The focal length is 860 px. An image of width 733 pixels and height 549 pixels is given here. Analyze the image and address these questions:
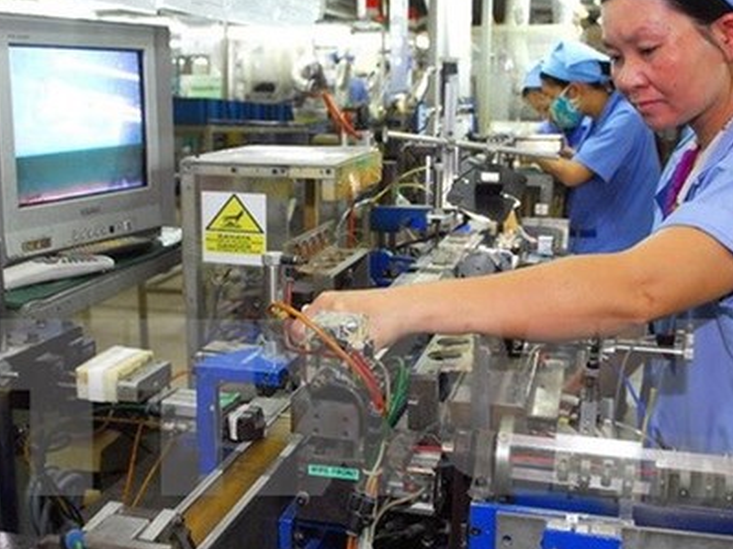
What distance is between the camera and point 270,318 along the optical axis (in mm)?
1126

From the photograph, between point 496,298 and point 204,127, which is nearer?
point 496,298

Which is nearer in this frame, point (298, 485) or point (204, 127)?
point (298, 485)

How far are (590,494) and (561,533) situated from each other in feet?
0.20

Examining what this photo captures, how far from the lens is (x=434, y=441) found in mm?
1049

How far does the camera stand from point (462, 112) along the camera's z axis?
137 inches

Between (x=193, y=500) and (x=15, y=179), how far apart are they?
0.74m

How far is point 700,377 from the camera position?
105 centimetres

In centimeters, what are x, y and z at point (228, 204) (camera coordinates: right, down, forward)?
(-24, -12, 151)

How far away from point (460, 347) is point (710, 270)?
1.39 ft

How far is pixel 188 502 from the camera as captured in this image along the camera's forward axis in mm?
943

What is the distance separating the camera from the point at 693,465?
0.81 m

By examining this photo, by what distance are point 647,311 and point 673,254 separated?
0.06 meters

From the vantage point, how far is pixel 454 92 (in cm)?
258

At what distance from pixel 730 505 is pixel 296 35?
6.24m

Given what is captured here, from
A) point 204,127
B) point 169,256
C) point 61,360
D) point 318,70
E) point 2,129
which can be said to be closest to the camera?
point 61,360

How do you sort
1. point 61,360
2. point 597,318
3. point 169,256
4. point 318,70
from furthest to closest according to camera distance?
1. point 318,70
2. point 169,256
3. point 61,360
4. point 597,318

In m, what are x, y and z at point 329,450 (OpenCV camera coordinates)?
(-0.04, 0.21, 1.01)

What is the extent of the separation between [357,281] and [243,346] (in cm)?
70

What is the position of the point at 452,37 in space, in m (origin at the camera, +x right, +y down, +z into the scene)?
(0.47, -1.28, 4.63)

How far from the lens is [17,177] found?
144cm

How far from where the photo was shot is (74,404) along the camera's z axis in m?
1.17

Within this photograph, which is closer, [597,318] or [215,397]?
[597,318]
